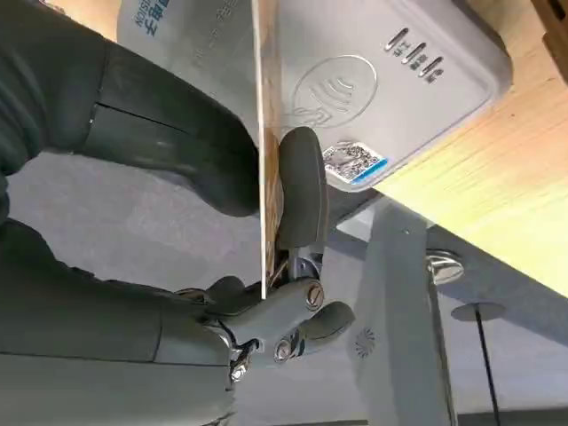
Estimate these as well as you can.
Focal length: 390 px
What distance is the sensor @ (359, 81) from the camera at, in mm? Measured from the camera, the sensor @ (359, 81) is 139 mm away.
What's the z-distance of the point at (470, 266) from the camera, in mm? The range from the camera to the point at (470, 266) is 1883 mm.
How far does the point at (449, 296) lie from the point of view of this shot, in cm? The z-distance from the camera to the point at (449, 296) is 219.4 cm.
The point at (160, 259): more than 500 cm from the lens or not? Nope.
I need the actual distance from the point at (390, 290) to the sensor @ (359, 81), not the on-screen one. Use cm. The distance separating the point at (390, 290) and the sensor @ (359, 81) is roughly 120.7 cm.
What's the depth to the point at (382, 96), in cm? From the lens, the point at (382, 96) is about 14.3 cm away.
